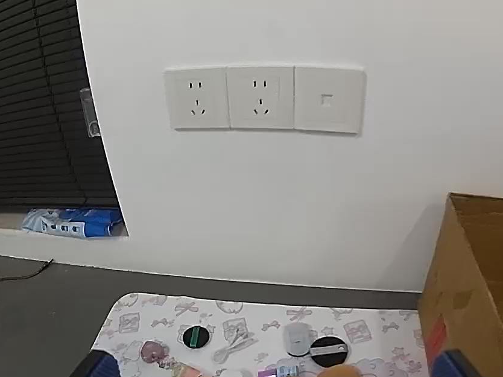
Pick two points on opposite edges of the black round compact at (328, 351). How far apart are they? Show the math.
True span ≈ 5.9 cm
Edge pixels: (310, 356), (348, 346)
Span in the image = √((348 - 310)² + (356 - 346)²) = 39 px
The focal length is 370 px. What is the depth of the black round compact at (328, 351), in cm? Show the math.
Distance from the camera = focal length · true span / span in the image = 370 · 5.9 / 39 = 56.0 cm
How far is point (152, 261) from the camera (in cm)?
64.5
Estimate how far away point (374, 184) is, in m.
0.449
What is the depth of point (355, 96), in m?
0.384
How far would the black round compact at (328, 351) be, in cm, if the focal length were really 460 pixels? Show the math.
Distance from the camera = focal length · true span / span in the image = 460 · 5.9 / 39 = 69.6 cm
